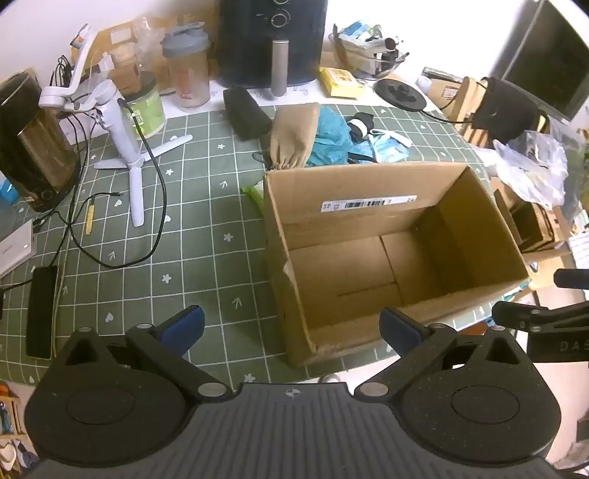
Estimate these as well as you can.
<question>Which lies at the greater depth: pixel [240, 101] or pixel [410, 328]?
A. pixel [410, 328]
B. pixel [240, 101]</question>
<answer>B. pixel [240, 101]</answer>
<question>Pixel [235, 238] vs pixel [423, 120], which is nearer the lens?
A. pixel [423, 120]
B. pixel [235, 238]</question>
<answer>B. pixel [235, 238]</answer>
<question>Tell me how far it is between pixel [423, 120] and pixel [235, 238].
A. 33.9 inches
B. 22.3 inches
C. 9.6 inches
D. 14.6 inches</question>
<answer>B. 22.3 inches</answer>
